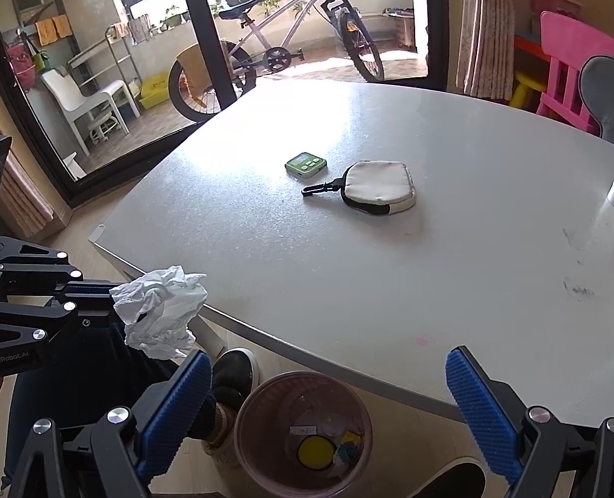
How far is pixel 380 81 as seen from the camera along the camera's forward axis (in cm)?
137.0

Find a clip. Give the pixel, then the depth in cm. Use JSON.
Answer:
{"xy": [328, 186], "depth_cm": 33.9}

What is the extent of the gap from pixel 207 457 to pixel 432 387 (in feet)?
2.042

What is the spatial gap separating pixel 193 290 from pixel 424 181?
28.0cm

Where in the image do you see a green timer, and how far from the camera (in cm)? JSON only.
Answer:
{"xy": [303, 164], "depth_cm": 38.2}

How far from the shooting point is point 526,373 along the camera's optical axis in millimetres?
176

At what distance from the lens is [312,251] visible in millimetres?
296

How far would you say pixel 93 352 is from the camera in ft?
0.807

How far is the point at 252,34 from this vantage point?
1326mm

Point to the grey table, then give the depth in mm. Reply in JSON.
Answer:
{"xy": [377, 265], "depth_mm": 270}

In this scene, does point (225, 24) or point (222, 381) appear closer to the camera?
point (222, 381)

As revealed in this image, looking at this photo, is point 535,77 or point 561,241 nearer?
point 561,241

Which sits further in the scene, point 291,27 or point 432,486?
point 291,27

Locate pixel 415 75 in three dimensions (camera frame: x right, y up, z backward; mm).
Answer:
(685, 1153, -1693)

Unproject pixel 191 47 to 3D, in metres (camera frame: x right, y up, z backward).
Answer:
(-0.608, 1.041, -1.246)

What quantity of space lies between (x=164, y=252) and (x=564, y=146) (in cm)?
61.3

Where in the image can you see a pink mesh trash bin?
(303, 437)

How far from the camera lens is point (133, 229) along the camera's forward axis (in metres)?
0.390

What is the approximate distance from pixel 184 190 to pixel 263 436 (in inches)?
17.21

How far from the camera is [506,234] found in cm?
26.3

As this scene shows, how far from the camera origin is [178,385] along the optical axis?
0.085 meters
